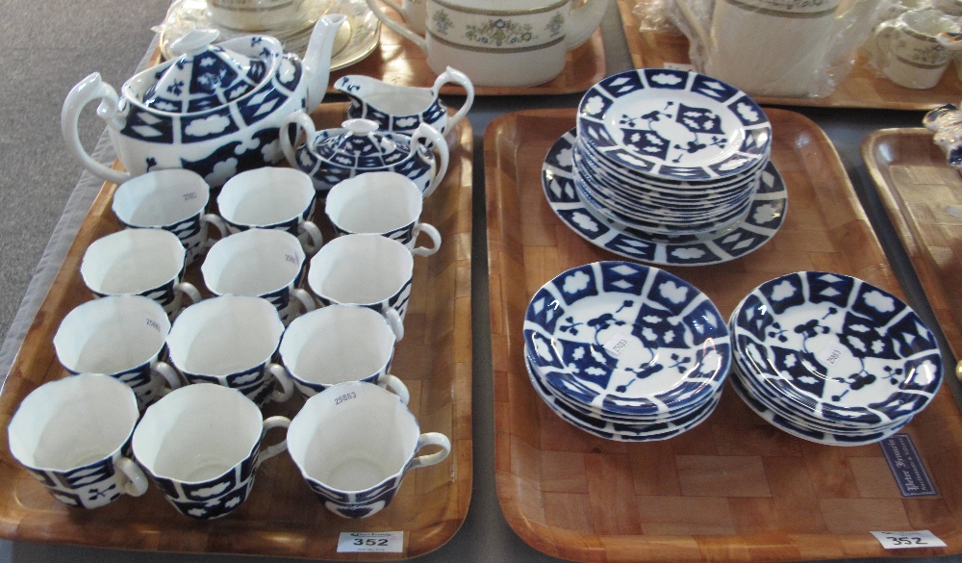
Depth estimate for pixel (664, 220), please.
A: 45.6 centimetres
B: 87.0 centimetres
C: 166.2 centimetres
D: 23.9 centimetres
Answer:
B: 87.0 centimetres
what depth is the blue and white teacup at (359, 447) at
A: 72.7 centimetres
B: 39.2 centimetres
Answer:
A: 72.7 centimetres
Compute the depth of the large blue and white serving plate at (661, 245) in camera coordinates.
A: 87.6 centimetres
B: 123.8 centimetres
Answer:
A: 87.6 centimetres
Give me the direct distance from the large blue and white serving plate at (661, 245) to pixel (493, 193).
A: 23.5 centimetres
B: 10.7 centimetres
C: 7.2 centimetres
D: 15.8 centimetres
Answer:
D: 15.8 centimetres
Along the viewing direction, how far away is pixel (133, 137)?
A: 49.3 centimetres
B: 84.7 centimetres
Answer:
B: 84.7 centimetres
Tell me whether pixel (569, 353) is closer to the camera than pixel (493, 193).
A: Yes
B: No
Answer:
A: Yes
